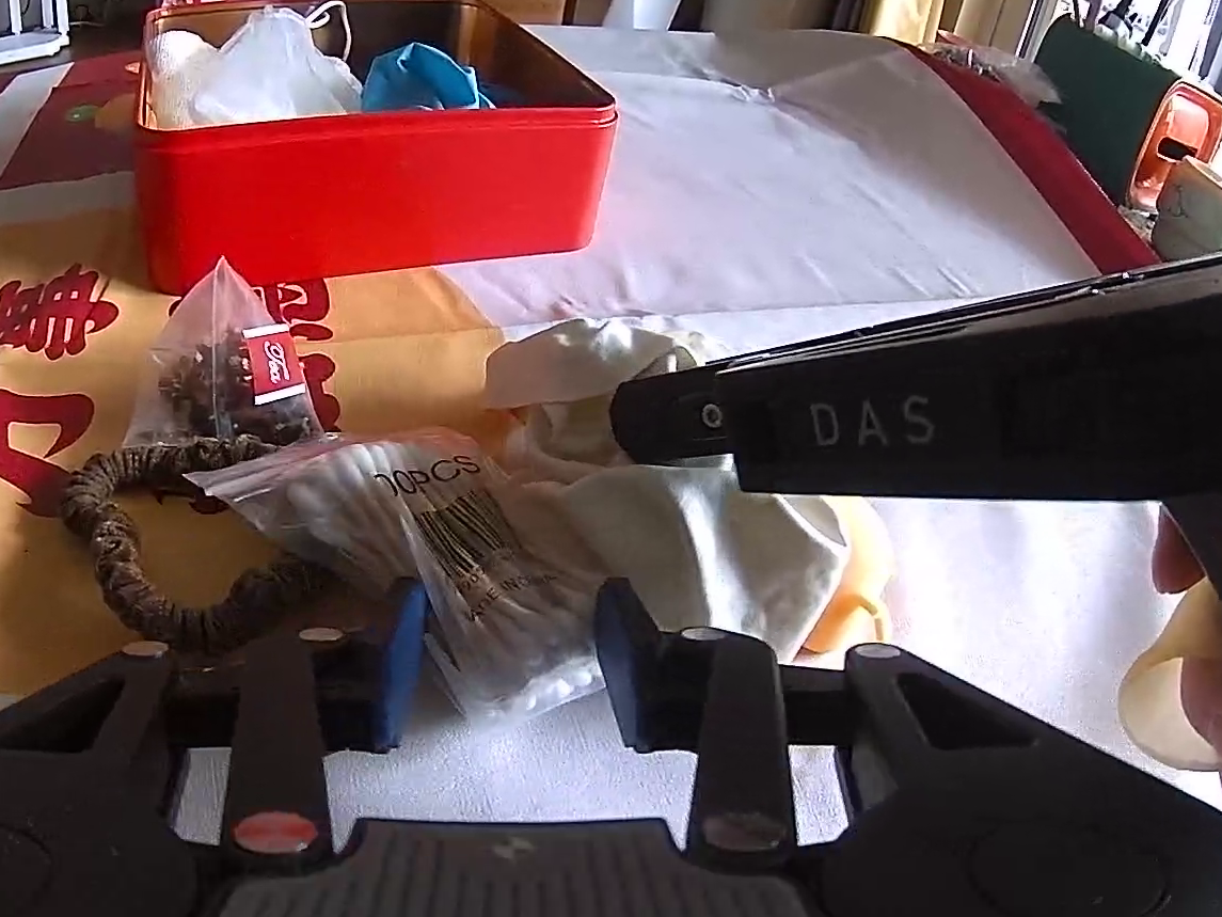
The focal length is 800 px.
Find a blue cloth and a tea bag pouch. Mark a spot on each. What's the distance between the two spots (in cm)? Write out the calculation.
Blue cloth: pixel (429, 82), depth ≈ 29.9 cm
Tea bag pouch: pixel (232, 368), depth ≈ 19.7 cm
Difference in the image plane ≈ 12.5 cm
Depth difference = 29.9 − 19.7 = 10.2 cm
Distance = √(difference in the image plane² + depth difference²) = √(12.5² + 10.2²) = 16.1 cm
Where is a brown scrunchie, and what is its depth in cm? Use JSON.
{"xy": [168, 539], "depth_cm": 18.4}
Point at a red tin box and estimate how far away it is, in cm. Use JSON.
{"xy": [370, 208], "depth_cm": 26.9}
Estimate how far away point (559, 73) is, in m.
0.322
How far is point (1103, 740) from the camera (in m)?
0.166
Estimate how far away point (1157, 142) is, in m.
0.464
